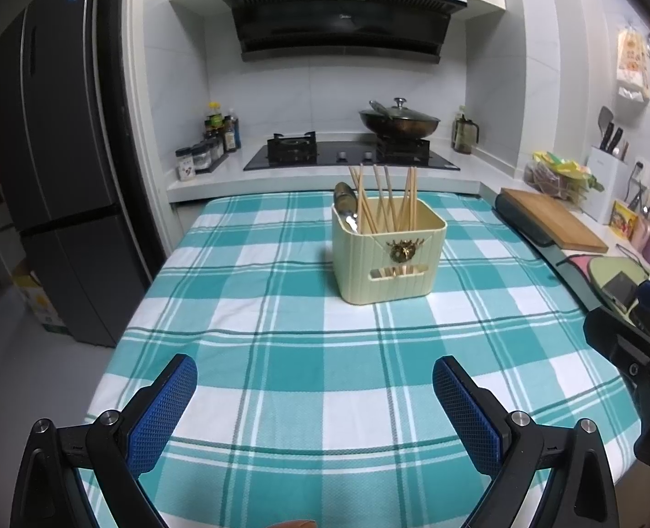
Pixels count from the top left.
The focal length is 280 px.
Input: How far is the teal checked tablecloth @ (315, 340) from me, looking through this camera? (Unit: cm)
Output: approx. 38.5 cm
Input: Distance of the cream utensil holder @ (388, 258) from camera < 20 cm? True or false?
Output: false
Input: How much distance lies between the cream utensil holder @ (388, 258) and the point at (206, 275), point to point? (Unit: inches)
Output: approx. 13.4 in
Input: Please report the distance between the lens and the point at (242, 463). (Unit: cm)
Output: approx. 23.6 cm
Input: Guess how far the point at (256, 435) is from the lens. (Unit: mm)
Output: approx. 266 mm
